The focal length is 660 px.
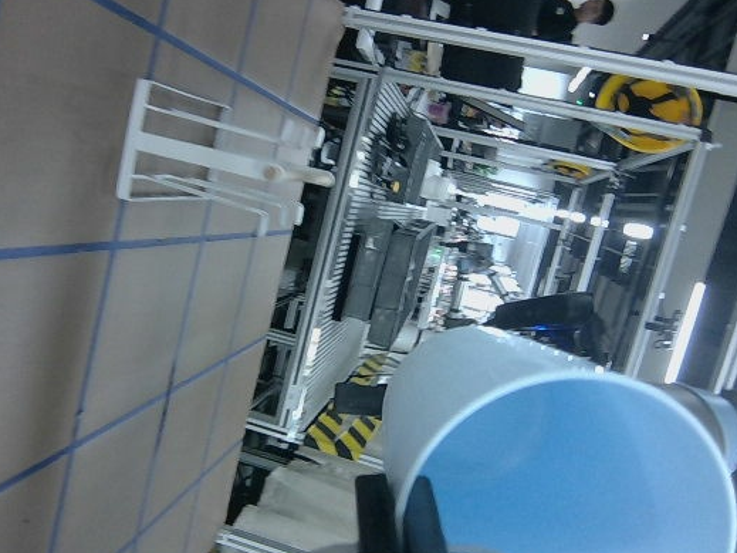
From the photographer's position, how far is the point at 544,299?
1.616 ft

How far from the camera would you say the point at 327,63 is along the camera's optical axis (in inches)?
52.72

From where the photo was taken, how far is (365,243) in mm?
2110

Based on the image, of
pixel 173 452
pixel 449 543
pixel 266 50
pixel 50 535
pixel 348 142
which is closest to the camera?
pixel 449 543

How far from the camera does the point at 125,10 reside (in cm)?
63.2

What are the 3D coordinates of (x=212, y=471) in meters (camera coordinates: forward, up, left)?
(1.302, -0.389, 0.312)

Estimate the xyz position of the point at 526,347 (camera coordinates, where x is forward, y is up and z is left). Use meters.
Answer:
(0.178, -0.019, -0.042)

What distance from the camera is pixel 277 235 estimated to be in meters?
1.33

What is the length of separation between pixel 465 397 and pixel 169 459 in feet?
3.31

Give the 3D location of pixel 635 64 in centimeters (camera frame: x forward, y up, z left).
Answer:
(121.1, 38.2, -48.1)

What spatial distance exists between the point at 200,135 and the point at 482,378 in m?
0.78

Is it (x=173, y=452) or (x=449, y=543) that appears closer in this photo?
(x=449, y=543)

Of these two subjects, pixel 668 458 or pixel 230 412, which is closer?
pixel 668 458

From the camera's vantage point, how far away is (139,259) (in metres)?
0.79

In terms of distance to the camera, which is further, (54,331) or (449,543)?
(54,331)

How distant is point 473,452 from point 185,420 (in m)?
0.94

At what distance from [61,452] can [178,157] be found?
0.36 meters

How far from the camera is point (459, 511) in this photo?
0.675 feet

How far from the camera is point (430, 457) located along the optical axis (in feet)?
0.71

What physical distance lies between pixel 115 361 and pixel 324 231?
118.4cm

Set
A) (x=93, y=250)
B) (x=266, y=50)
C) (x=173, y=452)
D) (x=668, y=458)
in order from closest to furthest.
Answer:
(x=668, y=458) < (x=93, y=250) < (x=266, y=50) < (x=173, y=452)

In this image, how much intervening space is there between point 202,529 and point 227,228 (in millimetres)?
669

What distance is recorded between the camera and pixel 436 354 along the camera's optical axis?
0.19 m
